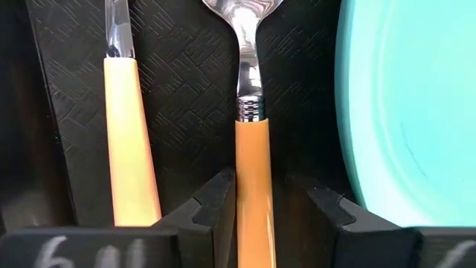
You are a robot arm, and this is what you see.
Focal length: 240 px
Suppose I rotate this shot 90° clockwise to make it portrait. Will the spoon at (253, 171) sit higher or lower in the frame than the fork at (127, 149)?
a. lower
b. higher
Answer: a
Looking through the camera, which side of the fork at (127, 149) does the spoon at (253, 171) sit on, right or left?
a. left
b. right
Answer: b
